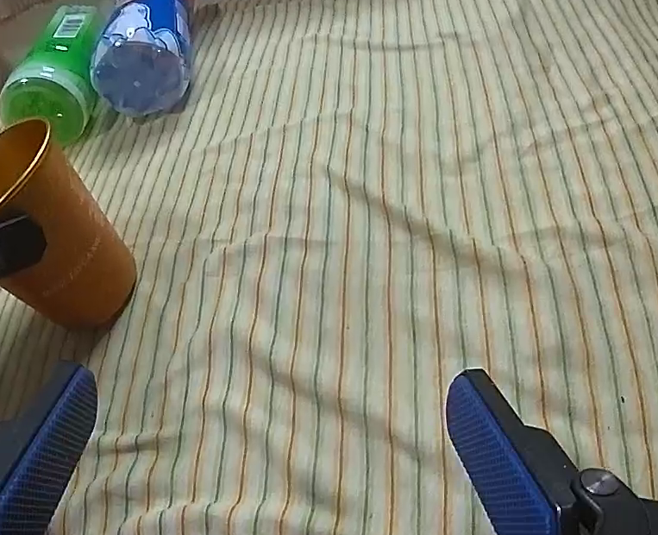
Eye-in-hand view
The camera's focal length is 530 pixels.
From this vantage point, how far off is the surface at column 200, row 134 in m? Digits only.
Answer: 0.302
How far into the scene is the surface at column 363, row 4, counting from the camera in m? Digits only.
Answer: 0.343
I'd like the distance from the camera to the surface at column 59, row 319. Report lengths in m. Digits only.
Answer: 0.220
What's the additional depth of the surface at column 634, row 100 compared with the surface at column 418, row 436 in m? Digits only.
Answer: 0.058
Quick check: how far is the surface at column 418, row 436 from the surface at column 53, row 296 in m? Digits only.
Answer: 0.156
